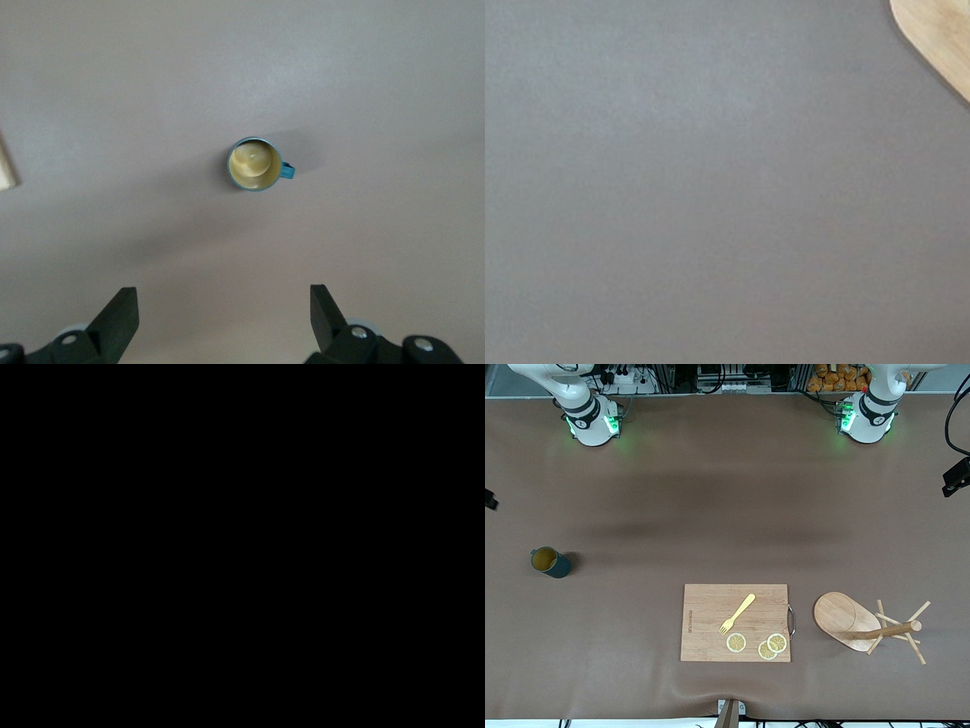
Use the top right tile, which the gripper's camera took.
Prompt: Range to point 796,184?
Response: 60.8 cm

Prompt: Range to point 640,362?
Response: 64.5 cm

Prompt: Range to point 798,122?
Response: 60.5 cm

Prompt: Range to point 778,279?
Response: 61.5 cm

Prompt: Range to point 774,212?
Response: 61.3 cm

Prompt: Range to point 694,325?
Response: 63.3 cm

